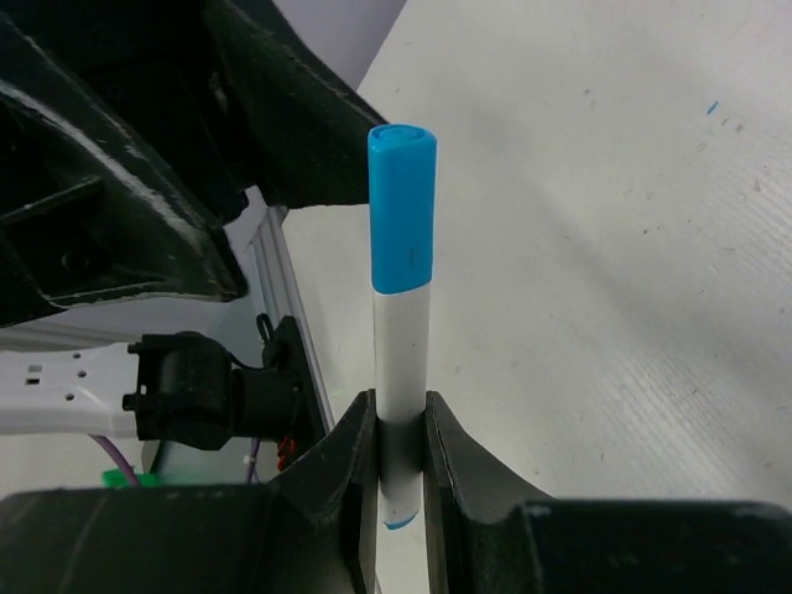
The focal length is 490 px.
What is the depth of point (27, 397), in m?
0.335
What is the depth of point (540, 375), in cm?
27.4
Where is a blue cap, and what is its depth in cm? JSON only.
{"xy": [402, 151], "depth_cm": 8.1}
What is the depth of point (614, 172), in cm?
26.2
